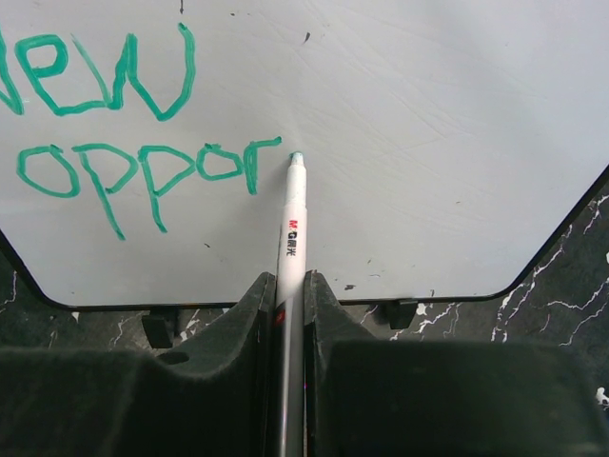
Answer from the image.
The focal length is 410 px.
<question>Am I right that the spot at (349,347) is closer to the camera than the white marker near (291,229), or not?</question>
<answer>Yes</answer>
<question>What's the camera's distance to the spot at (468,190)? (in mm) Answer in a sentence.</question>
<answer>In this image, the depth of the spot at (468,190) is roughly 191 millimeters.</answer>
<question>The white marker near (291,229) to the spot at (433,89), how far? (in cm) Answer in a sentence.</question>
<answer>Measured point to point, the white marker near (291,229) and the spot at (433,89) are 7.4 centimeters apart.</answer>
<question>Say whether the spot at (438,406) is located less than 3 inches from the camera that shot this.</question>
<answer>Yes</answer>
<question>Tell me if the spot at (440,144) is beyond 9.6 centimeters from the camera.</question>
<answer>Yes</answer>
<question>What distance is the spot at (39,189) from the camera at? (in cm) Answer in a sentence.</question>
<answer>The distance between the lens and the spot at (39,189) is 17.9 centimeters.</answer>
